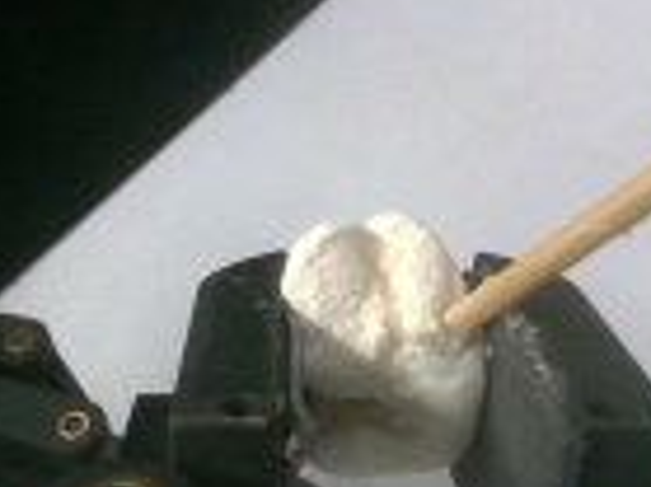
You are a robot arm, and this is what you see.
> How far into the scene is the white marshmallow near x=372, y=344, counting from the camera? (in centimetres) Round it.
Approx. 9 centimetres.
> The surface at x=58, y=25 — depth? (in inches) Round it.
Approx. 37 inches.
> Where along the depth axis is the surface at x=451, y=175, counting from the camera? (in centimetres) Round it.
Approx. 33 centimetres.
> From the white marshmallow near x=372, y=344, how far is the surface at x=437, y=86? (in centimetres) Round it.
Approx. 28 centimetres.
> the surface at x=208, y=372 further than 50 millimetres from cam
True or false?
True.
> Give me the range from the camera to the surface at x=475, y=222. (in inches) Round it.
Approx. 12 inches.
